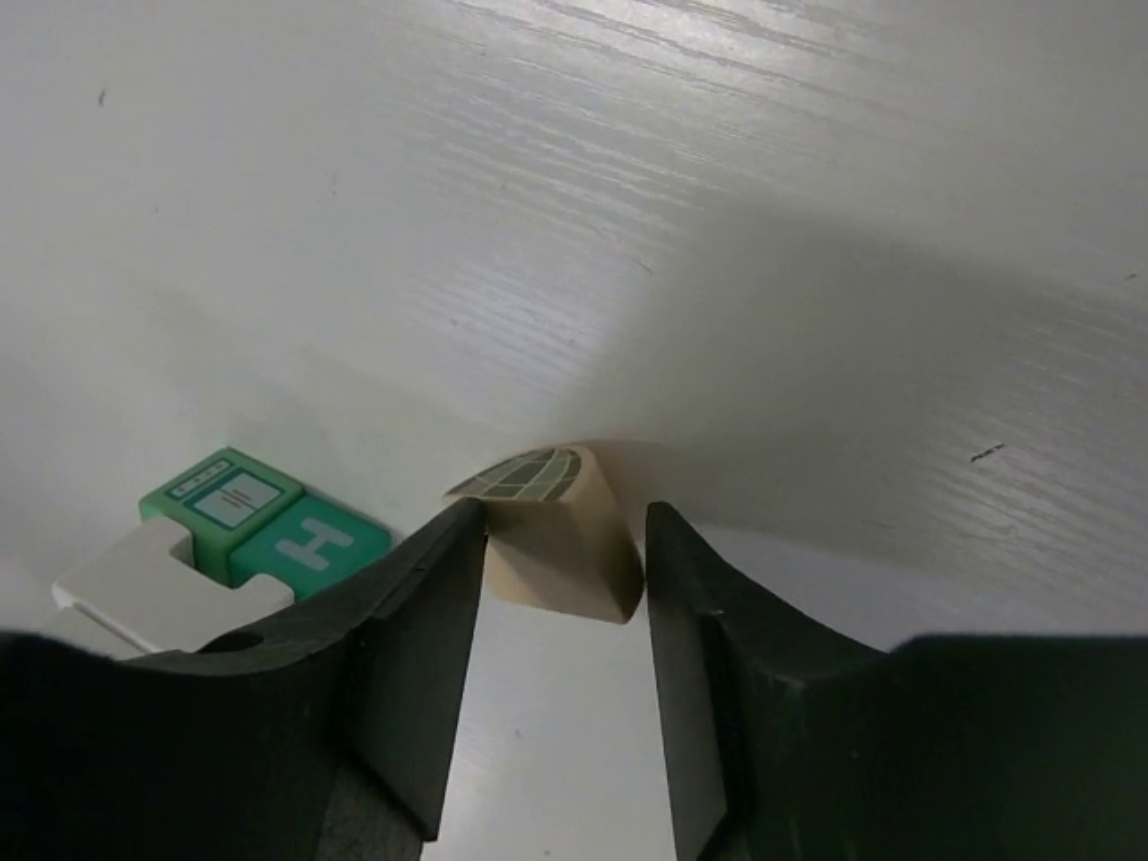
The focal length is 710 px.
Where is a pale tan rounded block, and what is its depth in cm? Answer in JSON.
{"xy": [560, 547], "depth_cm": 13.8}
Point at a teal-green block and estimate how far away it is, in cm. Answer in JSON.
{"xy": [316, 542], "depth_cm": 18.8}
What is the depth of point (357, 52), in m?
0.132
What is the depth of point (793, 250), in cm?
11.8
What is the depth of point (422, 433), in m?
0.173
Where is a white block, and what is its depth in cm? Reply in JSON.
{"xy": [140, 587], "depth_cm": 16.3}
